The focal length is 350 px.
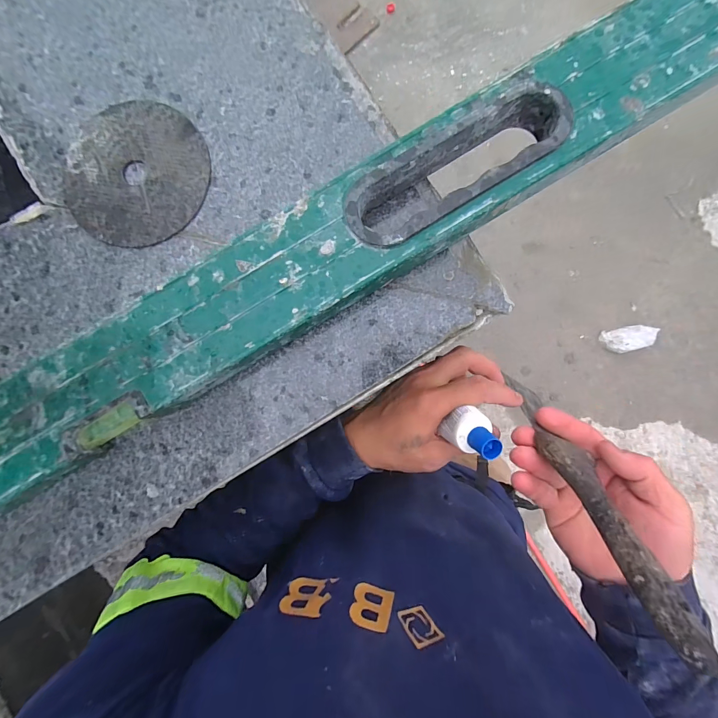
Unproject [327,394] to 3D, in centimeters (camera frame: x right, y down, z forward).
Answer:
(-1.8, 2.0, 20.4)

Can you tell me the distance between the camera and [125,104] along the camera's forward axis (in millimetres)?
218

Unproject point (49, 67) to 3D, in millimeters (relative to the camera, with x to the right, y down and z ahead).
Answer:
(-194, -183, 221)

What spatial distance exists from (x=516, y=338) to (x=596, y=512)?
1235 millimetres

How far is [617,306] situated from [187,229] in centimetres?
154.3

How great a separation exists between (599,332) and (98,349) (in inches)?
59.64

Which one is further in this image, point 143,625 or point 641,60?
point 143,625

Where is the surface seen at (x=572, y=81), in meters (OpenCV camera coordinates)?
(0.110, -0.143, 0.179)

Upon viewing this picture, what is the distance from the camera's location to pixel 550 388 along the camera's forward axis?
132.2 centimetres

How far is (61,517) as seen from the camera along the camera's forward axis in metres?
0.21

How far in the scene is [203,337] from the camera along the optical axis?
0.19 meters

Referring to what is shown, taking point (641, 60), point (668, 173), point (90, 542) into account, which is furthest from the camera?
point (668, 173)

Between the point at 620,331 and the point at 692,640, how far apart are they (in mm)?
1389

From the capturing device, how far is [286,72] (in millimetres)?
214

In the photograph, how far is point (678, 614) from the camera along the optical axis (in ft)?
0.54

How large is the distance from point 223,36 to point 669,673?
516 mm

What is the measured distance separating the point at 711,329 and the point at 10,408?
185.0 cm

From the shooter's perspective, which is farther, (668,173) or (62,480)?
(668,173)

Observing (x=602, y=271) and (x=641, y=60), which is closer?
(x=641, y=60)

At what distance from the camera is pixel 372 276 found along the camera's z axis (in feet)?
0.59

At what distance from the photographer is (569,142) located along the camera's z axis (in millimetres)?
178

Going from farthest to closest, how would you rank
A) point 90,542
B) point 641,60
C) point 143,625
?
point 143,625 > point 90,542 > point 641,60

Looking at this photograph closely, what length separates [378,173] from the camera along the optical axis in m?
0.18
